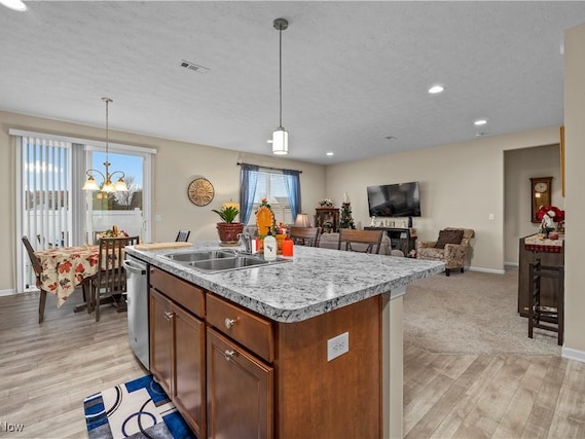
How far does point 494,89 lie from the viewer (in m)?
3.44

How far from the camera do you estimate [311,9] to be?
6.90ft

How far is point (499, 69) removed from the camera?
297 cm

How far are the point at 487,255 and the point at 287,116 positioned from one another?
4.67m

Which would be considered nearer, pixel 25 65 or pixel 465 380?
pixel 465 380

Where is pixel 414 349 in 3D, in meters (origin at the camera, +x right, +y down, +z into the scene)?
(1.05, 1.12, 2.56)

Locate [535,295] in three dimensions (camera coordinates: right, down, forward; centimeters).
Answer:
(237, 74, 289)

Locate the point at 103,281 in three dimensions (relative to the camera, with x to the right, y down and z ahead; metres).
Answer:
(-2.16, 0.70, 3.42)

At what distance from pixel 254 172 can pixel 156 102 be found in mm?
3338

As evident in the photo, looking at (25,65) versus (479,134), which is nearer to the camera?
(25,65)

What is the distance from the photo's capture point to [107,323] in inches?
126

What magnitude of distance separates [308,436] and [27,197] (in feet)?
17.0

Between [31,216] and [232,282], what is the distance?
4734mm

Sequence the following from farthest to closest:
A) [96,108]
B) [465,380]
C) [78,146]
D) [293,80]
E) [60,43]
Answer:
[78,146], [96,108], [293,80], [60,43], [465,380]

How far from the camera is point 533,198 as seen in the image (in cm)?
607

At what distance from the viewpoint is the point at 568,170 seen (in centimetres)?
235

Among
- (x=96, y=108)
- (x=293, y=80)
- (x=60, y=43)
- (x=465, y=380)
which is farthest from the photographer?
(x=96, y=108)

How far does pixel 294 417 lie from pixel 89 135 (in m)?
5.40

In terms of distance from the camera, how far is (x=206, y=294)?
1379mm

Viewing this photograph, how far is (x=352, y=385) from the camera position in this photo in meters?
1.22

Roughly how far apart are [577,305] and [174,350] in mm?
2984

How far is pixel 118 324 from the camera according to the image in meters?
3.19

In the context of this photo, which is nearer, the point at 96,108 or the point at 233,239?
the point at 233,239
